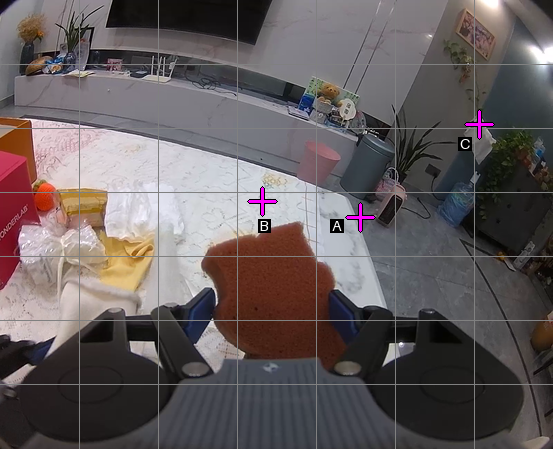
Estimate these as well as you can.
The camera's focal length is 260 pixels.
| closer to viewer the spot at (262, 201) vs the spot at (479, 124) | the spot at (262, 201) |
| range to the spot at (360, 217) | 1450 mm |
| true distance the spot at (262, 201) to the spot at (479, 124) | 2232 mm |
